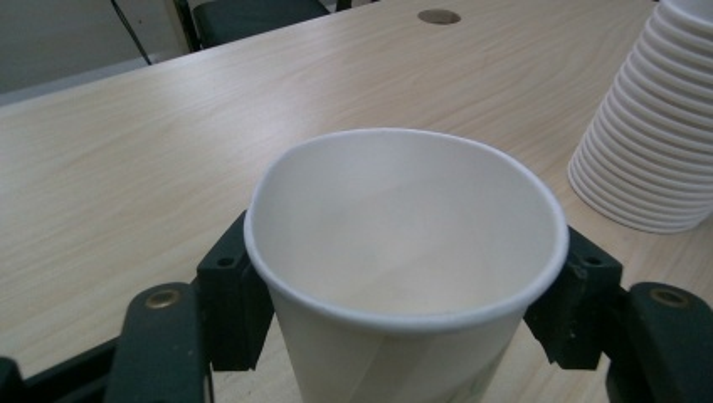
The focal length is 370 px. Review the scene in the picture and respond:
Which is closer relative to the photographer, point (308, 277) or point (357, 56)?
point (308, 277)

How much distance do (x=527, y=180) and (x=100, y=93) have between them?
338 millimetres

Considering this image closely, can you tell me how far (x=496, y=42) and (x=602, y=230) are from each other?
249mm

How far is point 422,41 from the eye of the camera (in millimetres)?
373

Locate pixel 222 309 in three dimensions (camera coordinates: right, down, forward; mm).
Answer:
(-26, 21, 72)

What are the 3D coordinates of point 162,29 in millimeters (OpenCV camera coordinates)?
(-692, -615, 1288)

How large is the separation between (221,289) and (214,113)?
0.236 metres

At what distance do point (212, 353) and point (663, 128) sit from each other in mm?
203

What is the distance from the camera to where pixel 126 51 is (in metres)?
1.182

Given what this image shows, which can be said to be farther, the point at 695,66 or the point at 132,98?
the point at 132,98

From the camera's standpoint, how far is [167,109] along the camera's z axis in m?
0.279

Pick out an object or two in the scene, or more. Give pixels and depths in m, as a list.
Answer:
- held cup [390,245]: 0.109 m

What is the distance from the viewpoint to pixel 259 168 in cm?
23.2

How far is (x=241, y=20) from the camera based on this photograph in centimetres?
102.8

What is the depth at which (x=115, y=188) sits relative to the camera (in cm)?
21.9

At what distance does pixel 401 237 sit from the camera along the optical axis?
0.107 meters

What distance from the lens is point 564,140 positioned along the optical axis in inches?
10.01

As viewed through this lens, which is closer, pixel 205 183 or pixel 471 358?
pixel 471 358
